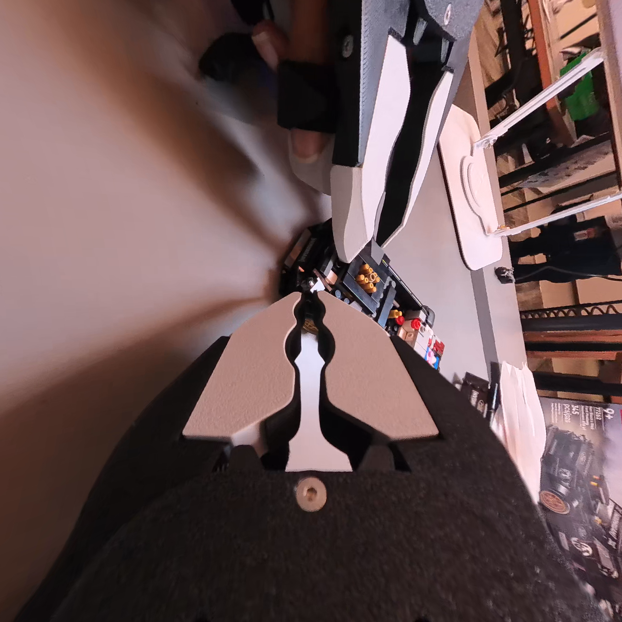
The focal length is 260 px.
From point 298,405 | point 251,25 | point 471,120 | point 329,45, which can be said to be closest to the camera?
point 298,405

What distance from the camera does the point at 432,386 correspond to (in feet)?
0.250

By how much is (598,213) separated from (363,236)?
108.27 inches

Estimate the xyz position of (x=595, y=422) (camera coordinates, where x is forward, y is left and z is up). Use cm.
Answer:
(35.8, -39.0, -15.3)

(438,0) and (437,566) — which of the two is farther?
(438,0)

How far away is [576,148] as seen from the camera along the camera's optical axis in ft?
4.400

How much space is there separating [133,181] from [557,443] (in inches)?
22.33

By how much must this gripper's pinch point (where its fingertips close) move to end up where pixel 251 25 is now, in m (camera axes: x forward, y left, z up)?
(0.022, 0.038, 0.173)

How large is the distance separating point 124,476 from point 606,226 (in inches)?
99.18

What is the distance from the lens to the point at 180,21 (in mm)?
138

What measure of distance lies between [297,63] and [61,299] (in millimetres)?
131

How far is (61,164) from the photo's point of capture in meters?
0.102

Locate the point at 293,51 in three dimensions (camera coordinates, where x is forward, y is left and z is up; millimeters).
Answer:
(107, 7, 106)

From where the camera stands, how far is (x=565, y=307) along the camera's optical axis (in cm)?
211.7

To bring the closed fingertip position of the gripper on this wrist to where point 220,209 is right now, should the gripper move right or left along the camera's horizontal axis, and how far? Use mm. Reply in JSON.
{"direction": "left", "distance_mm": 49}

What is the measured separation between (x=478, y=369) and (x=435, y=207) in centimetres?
20.8

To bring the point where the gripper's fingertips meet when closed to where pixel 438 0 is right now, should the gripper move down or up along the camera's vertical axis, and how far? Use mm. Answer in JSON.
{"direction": "up", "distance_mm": 104}

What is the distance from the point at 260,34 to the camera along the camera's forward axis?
0.122m

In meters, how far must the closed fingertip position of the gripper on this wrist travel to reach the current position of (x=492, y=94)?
1.925

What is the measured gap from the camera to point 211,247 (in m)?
0.136

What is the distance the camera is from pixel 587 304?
6.677 feet

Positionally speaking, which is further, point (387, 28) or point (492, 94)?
point (492, 94)

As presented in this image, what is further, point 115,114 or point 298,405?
point 115,114

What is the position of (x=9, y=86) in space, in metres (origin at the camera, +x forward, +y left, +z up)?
(0.096, 0.111, 0.082)

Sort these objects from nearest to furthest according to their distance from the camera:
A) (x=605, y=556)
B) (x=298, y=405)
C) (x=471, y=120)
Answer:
(x=298, y=405) → (x=605, y=556) → (x=471, y=120)

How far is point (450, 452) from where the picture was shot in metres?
0.060

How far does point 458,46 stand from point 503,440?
15.62 inches
